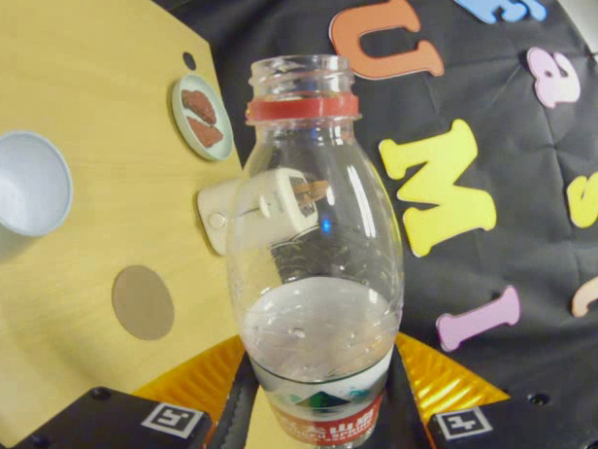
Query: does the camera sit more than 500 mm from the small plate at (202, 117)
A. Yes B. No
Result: A
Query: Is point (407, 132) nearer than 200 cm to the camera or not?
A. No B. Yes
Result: B
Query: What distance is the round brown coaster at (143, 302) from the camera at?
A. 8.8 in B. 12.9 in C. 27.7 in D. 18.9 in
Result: B
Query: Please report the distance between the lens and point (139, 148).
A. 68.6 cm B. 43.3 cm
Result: B
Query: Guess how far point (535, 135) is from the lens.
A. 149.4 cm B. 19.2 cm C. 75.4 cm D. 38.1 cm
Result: C
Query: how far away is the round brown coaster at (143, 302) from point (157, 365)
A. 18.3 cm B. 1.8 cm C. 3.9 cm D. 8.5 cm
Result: D
